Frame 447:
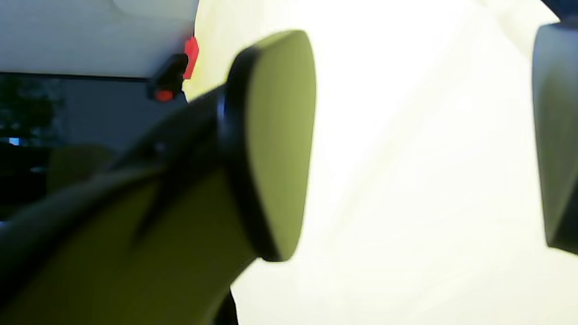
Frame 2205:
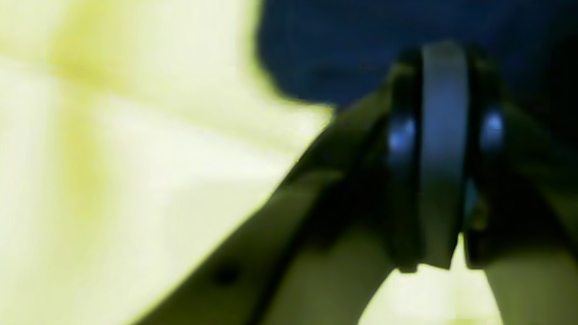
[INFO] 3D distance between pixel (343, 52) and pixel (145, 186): 8.8 centimeters
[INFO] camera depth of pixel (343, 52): 21.7 centimeters
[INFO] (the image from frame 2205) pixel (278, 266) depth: 6.9 centimeters
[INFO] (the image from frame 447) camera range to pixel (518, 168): 23.9 centimeters
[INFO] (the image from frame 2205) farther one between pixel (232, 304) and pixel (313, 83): pixel (313, 83)
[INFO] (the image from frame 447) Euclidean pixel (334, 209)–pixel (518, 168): 21.8 centimeters
